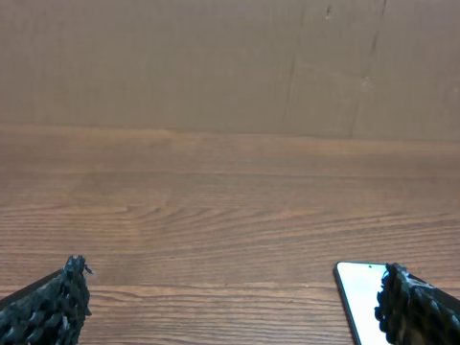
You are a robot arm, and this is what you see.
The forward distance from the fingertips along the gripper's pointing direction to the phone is 168 mm.
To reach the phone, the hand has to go right.
